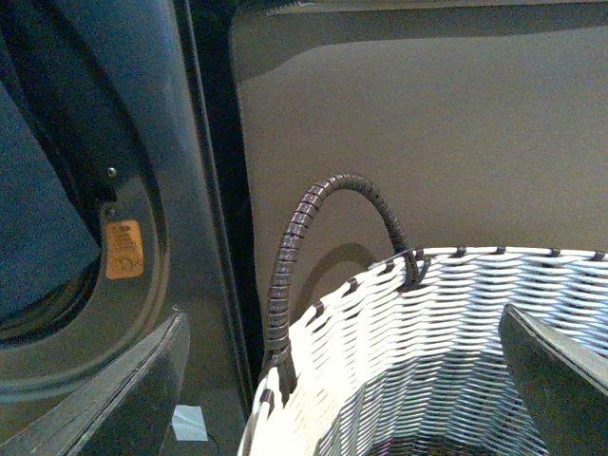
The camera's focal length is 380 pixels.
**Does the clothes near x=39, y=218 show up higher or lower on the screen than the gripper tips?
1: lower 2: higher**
2: higher

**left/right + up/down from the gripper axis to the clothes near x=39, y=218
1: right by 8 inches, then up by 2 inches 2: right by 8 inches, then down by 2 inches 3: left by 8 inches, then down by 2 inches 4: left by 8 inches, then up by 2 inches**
3: left by 8 inches, then down by 2 inches

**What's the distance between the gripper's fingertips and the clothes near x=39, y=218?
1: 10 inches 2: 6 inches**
1: 10 inches

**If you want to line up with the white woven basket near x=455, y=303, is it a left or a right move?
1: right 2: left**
1: right

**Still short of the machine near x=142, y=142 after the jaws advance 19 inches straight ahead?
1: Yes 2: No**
2: No

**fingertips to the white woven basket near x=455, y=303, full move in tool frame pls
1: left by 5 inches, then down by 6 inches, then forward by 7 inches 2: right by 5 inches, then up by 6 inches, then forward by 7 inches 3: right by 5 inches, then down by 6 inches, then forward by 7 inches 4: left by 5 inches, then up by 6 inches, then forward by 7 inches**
3: right by 5 inches, then down by 6 inches, then forward by 7 inches

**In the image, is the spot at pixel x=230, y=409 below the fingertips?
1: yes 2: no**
1: yes

